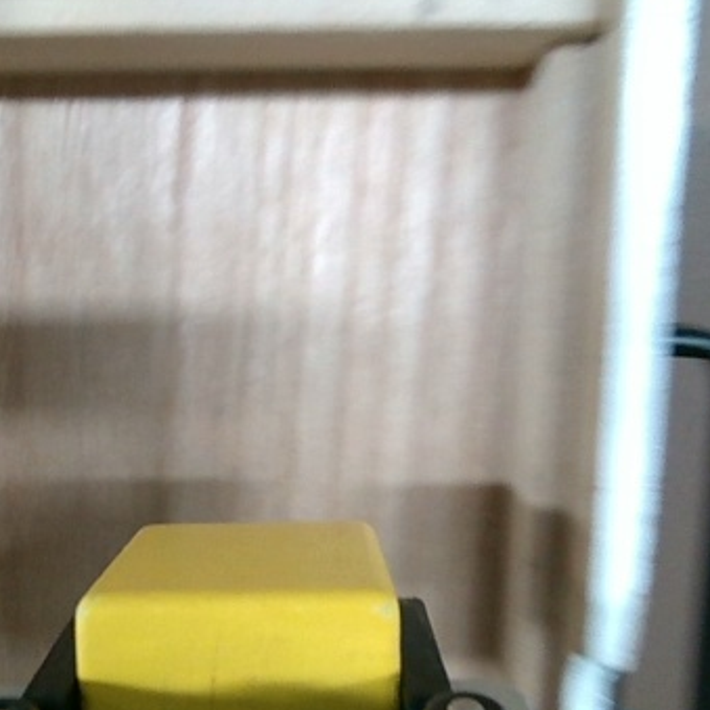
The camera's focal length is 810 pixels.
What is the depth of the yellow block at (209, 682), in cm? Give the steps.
Real span ~ 5.0 cm
Endpoints: (80, 682), (396, 682)
Span in the image = 396 - 80 = 316 px
Distance = focal length * real span / span in the image = 810 * 5.0 / 316 = 12.8 cm
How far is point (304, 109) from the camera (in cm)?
21.5
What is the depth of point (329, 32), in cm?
17.1
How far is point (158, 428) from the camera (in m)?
0.232
